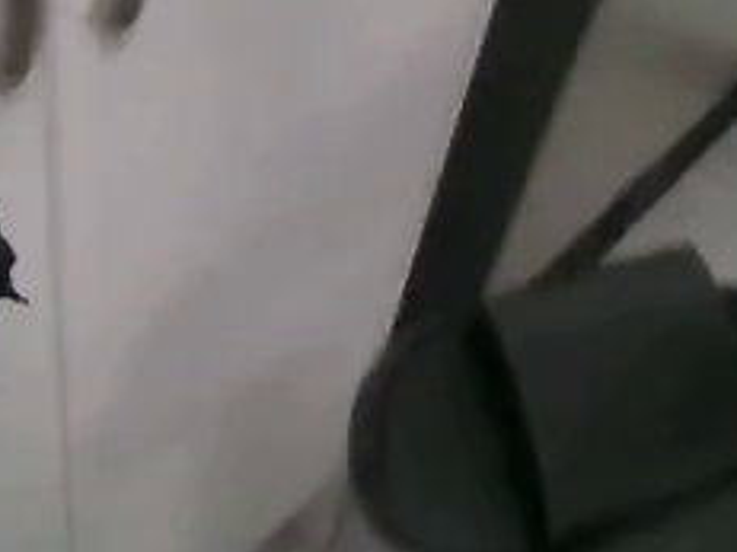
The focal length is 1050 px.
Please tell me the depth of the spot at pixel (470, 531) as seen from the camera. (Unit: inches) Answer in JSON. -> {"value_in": 13.5}
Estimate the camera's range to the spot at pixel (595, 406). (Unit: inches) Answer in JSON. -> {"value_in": 13.6}
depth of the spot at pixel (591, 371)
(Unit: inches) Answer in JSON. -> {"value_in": 13.7}
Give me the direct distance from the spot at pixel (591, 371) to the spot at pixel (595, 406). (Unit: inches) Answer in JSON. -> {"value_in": 0.5}
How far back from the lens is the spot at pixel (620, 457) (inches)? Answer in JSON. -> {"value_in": 13.3}
